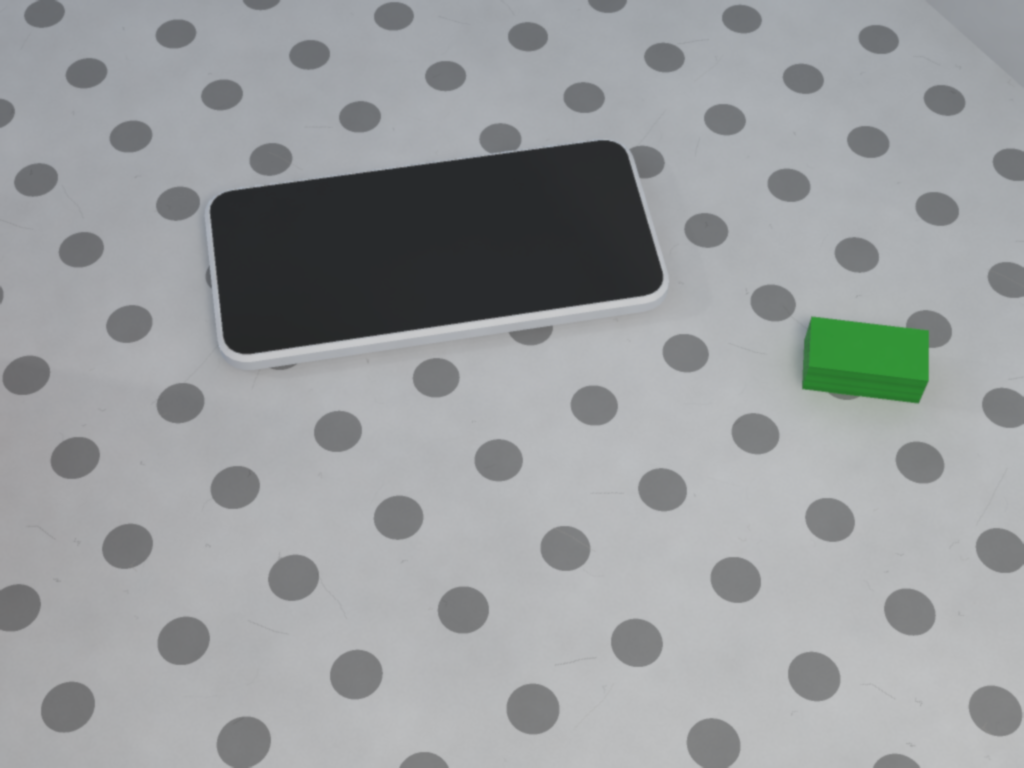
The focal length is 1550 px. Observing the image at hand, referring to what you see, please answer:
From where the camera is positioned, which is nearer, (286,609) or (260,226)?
(286,609)

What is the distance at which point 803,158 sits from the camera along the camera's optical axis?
1.900ft

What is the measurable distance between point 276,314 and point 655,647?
171 mm

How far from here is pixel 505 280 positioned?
0.54 m

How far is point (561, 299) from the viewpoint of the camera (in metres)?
0.53

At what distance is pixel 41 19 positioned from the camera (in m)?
0.61

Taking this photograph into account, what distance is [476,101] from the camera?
593 millimetres

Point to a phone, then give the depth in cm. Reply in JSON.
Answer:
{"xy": [430, 253], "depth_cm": 54.3}

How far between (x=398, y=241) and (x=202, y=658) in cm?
16.2

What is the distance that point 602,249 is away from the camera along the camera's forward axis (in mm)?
545

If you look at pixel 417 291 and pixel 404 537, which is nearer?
pixel 404 537

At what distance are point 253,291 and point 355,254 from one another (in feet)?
0.12

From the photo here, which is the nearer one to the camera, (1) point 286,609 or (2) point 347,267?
(1) point 286,609

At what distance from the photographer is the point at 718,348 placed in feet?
1.75

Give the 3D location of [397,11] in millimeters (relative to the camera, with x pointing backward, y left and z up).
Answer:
(-618, 46, 148)

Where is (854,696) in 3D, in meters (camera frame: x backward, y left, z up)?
(-0.466, -0.103, -0.094)

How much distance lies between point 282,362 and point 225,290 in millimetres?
34

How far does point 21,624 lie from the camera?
0.48 metres
